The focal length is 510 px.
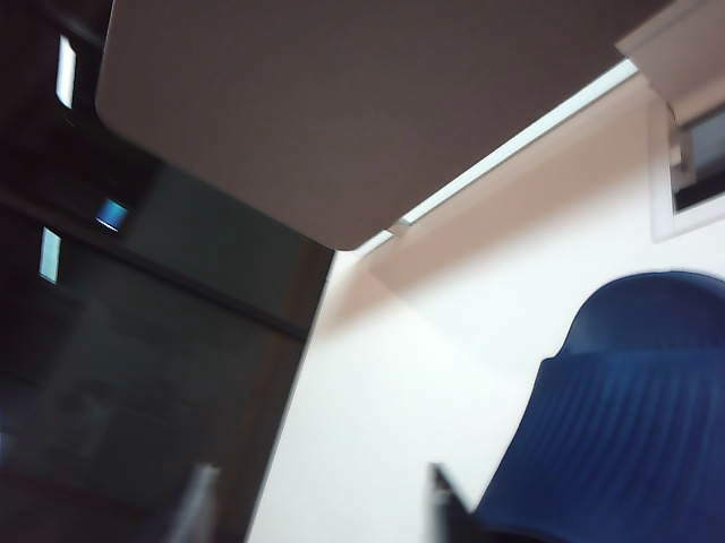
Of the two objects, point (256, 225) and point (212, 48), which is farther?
point (256, 225)

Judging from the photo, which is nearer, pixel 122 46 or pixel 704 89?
pixel 704 89

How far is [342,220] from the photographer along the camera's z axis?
24.29 inches

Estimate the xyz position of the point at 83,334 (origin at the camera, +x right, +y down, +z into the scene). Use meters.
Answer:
(-1.465, 0.331, 2.656)

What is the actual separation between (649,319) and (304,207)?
0.454 metres

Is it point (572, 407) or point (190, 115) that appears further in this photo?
point (190, 115)

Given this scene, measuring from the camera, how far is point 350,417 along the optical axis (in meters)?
0.509

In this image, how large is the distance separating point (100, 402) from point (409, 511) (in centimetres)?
266.1

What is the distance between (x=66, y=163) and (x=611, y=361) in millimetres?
3278

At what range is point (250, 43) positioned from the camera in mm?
418

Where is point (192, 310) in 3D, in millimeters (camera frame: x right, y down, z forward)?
(-1009, 232, 2944)

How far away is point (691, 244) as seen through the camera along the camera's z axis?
0.263 meters

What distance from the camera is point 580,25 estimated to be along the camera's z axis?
1.140 feet

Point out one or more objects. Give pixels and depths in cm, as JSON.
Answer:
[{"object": "close ridged strap", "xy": [616, 430], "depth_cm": 17.9}]

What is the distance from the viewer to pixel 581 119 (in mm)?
397

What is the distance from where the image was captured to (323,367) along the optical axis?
0.632m

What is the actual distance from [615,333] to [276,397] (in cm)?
296.0

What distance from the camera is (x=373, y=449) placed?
444mm
